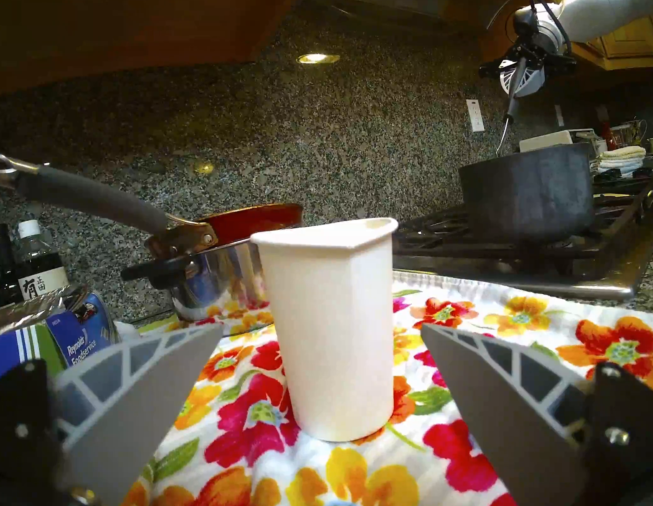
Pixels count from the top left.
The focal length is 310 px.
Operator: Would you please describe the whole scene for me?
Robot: This is a kitchen counter with a speckled stone backsplash, seen from between two gripper jaws. A white cup sits on a cloth printed with bright red, orange and yellow flowers, with shiny and red cookware, a dark-capped bottle-like container and a blue box on the left. On the right, a dark pot rests on a stove, and another robot arm reaches in from above.
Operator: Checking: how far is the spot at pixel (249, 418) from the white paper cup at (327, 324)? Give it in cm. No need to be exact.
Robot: 10cm
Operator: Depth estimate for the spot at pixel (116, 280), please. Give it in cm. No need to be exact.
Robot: 50cm
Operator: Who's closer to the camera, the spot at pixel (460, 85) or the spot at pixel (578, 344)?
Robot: the spot at pixel (578, 344)
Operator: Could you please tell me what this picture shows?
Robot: A white paper cup stands on a floral cloth between the two jaws of a gripper, with pots and a stove in the kitchen behind it.
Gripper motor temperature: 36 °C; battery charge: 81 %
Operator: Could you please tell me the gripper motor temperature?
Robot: It is 36 °C.
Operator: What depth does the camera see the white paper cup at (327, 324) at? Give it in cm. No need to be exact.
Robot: 14cm
